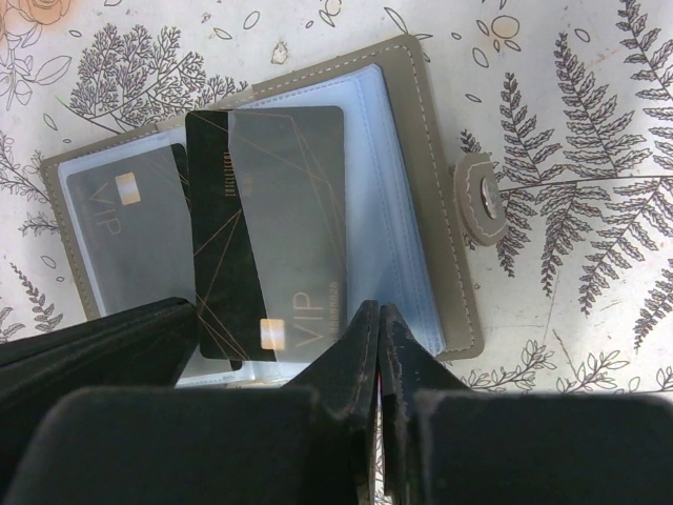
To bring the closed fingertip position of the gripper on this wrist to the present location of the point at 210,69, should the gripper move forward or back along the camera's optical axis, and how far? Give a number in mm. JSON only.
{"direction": "forward", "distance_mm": 20}

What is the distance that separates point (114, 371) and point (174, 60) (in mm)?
111

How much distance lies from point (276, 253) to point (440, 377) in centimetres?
8.3

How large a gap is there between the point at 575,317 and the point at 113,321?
0.14m

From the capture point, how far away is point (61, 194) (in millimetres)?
190

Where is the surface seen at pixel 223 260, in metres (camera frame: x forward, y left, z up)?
(0.159, 0.038, -0.003)

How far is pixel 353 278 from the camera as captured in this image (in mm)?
149

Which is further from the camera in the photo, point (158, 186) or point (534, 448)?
point (158, 186)

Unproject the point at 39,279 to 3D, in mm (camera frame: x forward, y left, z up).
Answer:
(213, 130, -12)

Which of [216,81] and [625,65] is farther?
[216,81]

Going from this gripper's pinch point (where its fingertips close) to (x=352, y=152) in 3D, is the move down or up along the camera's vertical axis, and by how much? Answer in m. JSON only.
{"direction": "up", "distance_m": 0.051}

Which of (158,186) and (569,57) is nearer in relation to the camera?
(569,57)

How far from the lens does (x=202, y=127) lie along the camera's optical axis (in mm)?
154

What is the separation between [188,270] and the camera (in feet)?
0.55

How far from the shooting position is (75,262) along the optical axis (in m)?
0.20

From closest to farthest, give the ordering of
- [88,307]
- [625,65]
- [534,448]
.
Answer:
[534,448] < [625,65] < [88,307]

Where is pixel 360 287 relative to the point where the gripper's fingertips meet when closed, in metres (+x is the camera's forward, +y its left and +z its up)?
(0.001, 0.007, 0.008)

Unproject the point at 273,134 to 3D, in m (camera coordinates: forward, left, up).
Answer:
(0.148, 0.019, 0.038)

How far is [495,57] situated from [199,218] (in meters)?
0.11

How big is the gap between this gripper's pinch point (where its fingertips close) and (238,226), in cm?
5.5

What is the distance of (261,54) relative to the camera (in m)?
0.16

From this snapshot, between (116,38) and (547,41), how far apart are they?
155 mm

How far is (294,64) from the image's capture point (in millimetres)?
157

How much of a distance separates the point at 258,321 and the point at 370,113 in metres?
0.08

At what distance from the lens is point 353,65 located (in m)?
0.15

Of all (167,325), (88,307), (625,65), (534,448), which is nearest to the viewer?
(534,448)

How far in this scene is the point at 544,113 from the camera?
130mm
